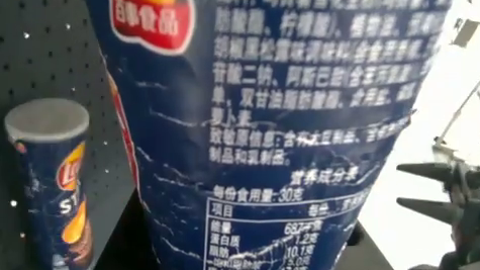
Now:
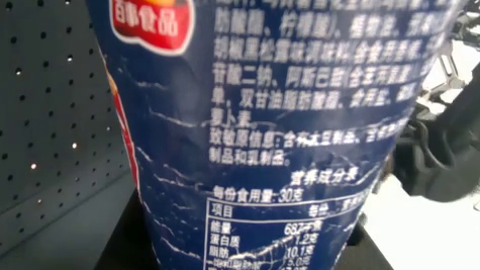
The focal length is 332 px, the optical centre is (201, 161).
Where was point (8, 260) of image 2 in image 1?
out of view
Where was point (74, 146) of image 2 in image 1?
hidden
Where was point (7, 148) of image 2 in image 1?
out of view
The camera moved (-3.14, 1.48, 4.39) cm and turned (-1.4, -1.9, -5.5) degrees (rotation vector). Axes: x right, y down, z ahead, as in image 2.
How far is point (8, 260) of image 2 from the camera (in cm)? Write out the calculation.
Same point in image 1: out of view, so can't triangulate
Estimated depth ~ 31.4 cm
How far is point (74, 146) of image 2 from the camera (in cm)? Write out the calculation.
Same point in image 1: hidden, so can't triangulate
Estimated depth ~ 33.0 cm
